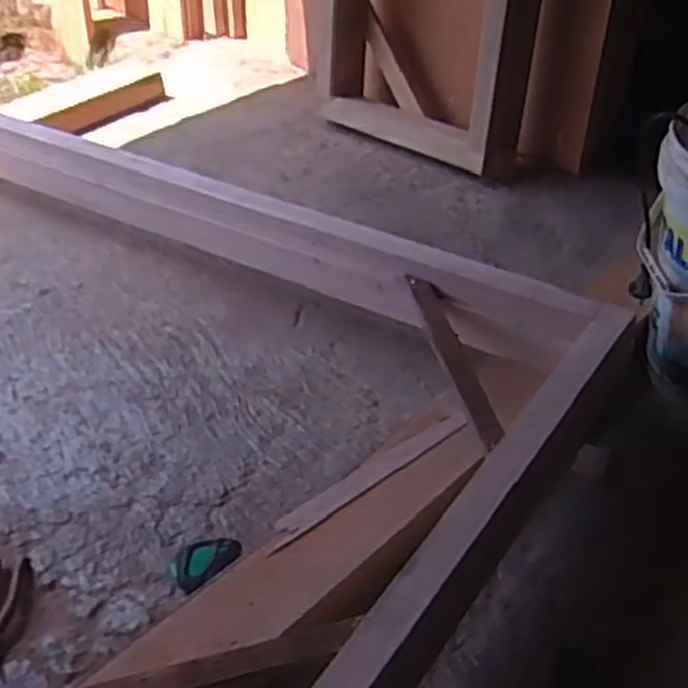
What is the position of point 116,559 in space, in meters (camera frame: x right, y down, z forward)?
(-0.276, 0.270, 1.011)

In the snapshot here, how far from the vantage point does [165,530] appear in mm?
1036

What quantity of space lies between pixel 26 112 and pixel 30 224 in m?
0.40

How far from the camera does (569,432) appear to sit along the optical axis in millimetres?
1013

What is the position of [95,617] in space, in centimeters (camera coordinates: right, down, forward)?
(-28.6, 32.2, 95.0)

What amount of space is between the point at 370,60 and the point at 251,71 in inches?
17.40

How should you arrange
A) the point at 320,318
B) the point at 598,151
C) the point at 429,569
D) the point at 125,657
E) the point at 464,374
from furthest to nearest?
the point at 598,151 > the point at 320,318 > the point at 464,374 > the point at 125,657 > the point at 429,569

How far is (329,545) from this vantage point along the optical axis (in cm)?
89.9

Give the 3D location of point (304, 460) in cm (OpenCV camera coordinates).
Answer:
(-5.1, 16.2, 109.9)

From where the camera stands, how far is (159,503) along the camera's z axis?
1.07 metres

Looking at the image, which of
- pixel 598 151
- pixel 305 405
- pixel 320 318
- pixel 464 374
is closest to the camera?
pixel 464 374

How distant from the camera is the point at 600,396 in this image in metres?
1.01

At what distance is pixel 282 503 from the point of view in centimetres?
104.6

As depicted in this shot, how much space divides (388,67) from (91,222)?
703mm

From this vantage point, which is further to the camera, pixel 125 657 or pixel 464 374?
pixel 464 374

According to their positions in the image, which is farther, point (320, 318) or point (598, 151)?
point (598, 151)

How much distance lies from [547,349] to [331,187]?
2.594 ft

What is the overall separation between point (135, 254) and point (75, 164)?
0.591 feet

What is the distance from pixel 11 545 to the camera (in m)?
1.05

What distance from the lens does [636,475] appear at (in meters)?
0.97

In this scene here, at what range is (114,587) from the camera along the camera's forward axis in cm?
98.1

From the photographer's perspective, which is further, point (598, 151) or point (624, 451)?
point (598, 151)

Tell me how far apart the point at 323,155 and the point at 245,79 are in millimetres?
414
